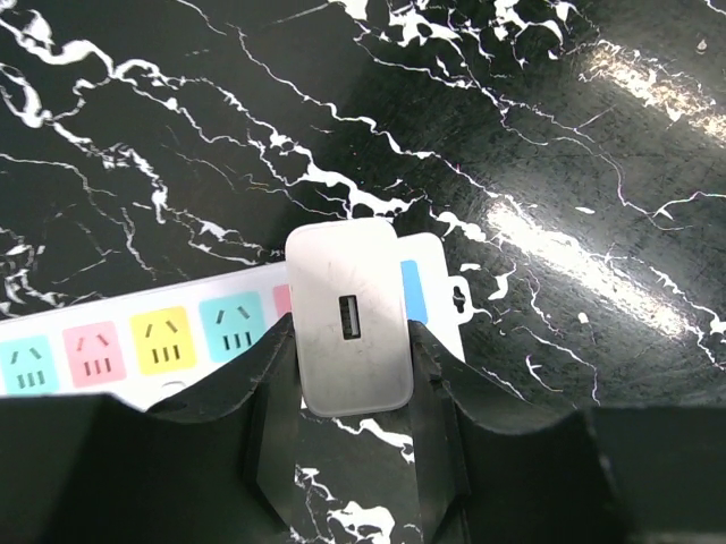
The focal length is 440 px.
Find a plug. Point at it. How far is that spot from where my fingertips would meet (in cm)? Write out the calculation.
Where the fingertips would meet: at (358, 333), depth: about 14.9 cm
Plug: at (346, 323), depth: about 12.1 cm
Forward = object depth - fingertip depth = 12.1 - 14.9 = -2.8 cm
Right of the fingertips: about -0.3 cm
Down from the fingertips: about -0.6 cm
Total distance = sqrt(forward^2 + right^2 + down^2) = sqrt((-2.8)^2 + (-0.3)^2 + (-0.6)^2) = 2.9 cm
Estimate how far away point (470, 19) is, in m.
0.24
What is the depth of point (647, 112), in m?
0.23
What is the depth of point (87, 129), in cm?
26.9
